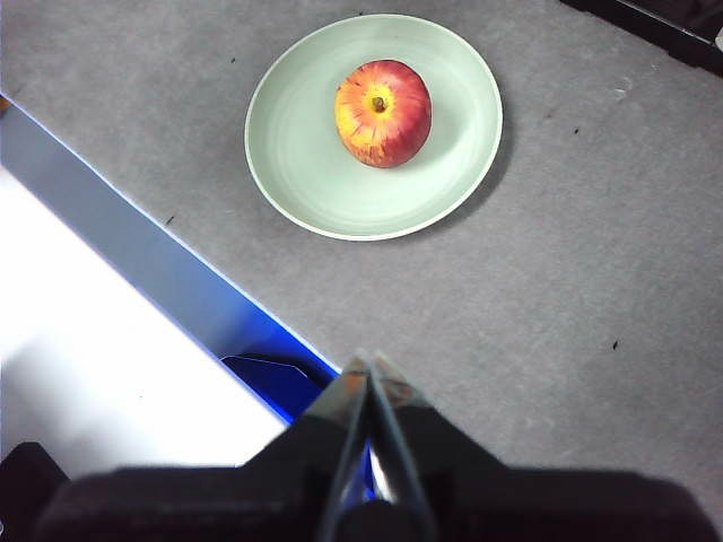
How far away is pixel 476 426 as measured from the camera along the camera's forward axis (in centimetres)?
33.9

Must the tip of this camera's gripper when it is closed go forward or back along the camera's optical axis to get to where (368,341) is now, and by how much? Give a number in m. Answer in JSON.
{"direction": "forward", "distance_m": 0.233}

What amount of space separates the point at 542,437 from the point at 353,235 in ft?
0.619

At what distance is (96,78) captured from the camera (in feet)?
1.553

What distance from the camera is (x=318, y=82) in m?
0.441

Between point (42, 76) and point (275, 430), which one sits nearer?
point (275, 430)

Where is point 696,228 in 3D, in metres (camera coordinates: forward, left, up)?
(0.359, -0.228, 0.029)

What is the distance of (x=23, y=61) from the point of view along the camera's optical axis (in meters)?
0.492

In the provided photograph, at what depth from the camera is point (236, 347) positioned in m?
1.141

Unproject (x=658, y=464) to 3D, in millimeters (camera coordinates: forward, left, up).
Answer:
(317, -178, -121)

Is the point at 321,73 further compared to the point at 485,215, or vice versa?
the point at 321,73

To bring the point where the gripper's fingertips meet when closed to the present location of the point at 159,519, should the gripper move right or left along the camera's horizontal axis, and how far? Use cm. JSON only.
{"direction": "left", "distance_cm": 2.2}

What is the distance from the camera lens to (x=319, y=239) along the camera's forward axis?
397mm

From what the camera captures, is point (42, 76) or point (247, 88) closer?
point (247, 88)

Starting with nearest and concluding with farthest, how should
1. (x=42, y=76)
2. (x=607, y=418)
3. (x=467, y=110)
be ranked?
1. (x=607, y=418)
2. (x=467, y=110)
3. (x=42, y=76)

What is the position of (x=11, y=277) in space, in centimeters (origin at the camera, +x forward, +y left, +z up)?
(41.2, 28.9, -0.6)

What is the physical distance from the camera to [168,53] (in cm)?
47.2

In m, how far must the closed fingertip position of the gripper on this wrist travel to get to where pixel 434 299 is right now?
0.241

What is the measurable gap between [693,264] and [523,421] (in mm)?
160

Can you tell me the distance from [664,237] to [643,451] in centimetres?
14.6

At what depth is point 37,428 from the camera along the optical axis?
367mm

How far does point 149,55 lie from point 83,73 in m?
0.066

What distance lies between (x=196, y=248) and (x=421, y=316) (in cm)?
18.7

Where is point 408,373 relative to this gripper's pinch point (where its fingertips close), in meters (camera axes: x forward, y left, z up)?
(0.222, -0.027, -0.047)

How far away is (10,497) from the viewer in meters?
0.340

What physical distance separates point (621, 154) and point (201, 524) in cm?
40.5

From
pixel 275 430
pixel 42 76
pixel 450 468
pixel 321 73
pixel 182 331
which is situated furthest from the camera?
pixel 42 76
